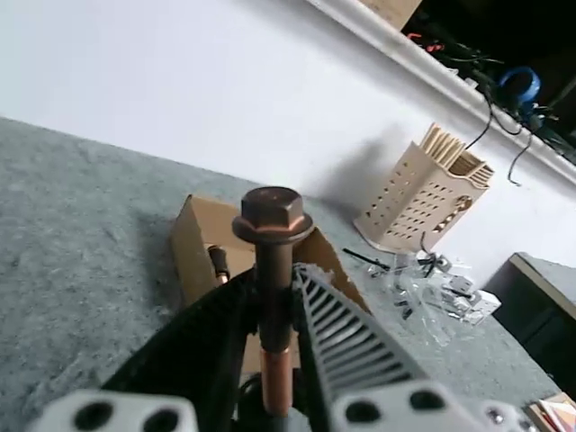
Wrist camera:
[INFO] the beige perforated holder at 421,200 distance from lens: 54.9cm
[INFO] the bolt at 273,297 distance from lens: 11.3cm
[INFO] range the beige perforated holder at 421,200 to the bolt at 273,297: 47.5cm
